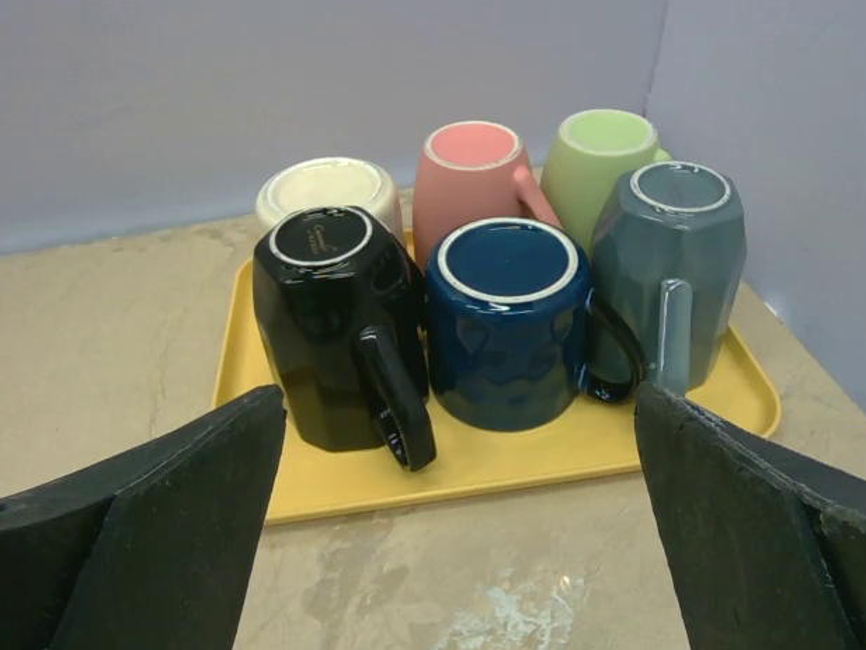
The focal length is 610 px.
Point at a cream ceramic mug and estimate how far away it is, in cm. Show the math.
Position in the image: (331, 181)
Endpoints: (259, 190), (399, 202)
Span in pixels = sqrt((399 - 259)^2 + (202 - 190)^2) = 141 px
Actual span: about 8.3 cm
Distance from the camera = focal length * actual span / span in pixels = 610 * 8.3 / 141 = 35.9 cm
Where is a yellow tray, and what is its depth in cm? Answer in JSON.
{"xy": [578, 448], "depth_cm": 32.3}
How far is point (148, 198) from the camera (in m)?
0.506
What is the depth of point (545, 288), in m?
0.290
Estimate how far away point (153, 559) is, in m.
0.086
